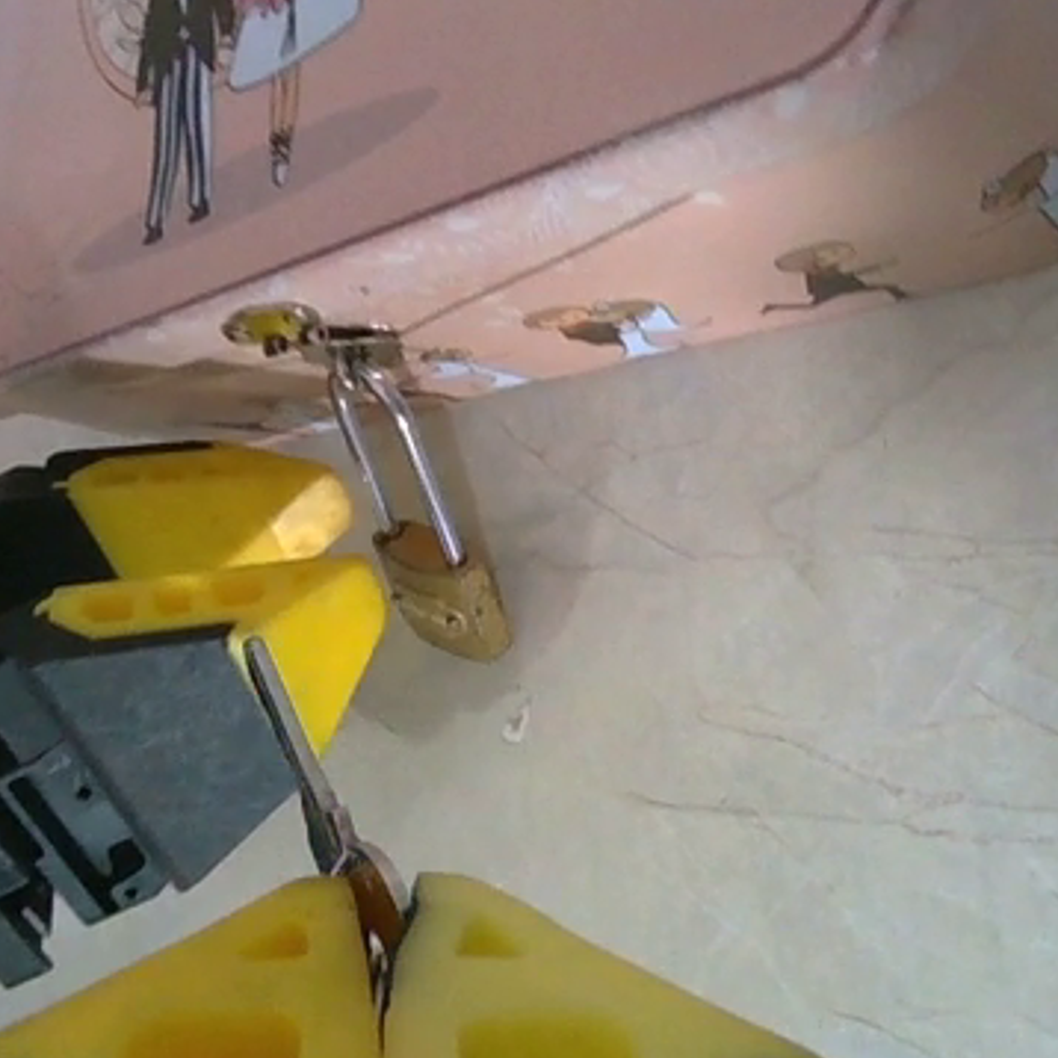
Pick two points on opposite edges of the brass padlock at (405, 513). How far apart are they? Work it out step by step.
Actual size: about 7.4 cm
Endpoints: (334, 371), (480, 661)
Apparent size = sqrt((480 - 334)^2 + (661 - 371)^2) = 325 px
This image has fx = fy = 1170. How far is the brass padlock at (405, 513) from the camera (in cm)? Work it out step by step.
Distance = focal length * actual size / apparent size = 1170 * 7.4 / 325 = 26.6 cm
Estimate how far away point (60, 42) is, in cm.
26.9
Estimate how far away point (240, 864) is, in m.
0.315
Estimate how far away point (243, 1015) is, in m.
0.071
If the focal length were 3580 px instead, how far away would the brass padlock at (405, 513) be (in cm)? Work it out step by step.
Distance = focal length * actual size / apparent size = 3580 * 7.4 / 325 = 81.5 cm
